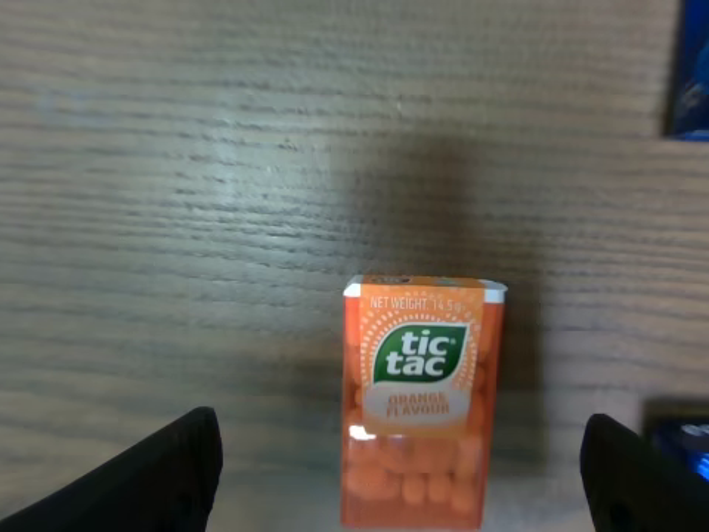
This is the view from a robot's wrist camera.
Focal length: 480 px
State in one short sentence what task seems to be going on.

The gripper seems to be lining up to pick up the orange Tic Tac box.

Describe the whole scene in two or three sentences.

An orange-flavour Tic Tac box with a green logo lies on a wood-grain surface, between two dark gripper fingers at the bottom of the view. Two shiny blue objects are partly visible at the right edge, one near the top and one near the bottom.

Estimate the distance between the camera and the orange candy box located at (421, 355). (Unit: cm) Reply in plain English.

The orange candy box located at (421, 355) appears at a camera distance of 10.9 centimetres.

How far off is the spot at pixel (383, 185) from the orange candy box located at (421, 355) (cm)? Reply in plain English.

distance from the orange candy box located at (421, 355) to the spot at pixel (383, 185) is roughly 4.4 centimetres

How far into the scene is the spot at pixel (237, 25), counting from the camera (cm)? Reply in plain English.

The spot at pixel (237, 25) sits 12.0 centimetres from the camera.

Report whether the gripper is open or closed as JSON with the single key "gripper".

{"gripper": "open"}

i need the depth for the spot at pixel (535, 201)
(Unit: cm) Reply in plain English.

The distance from the camera to the spot at pixel (535, 201) is 12.2 centimetres.

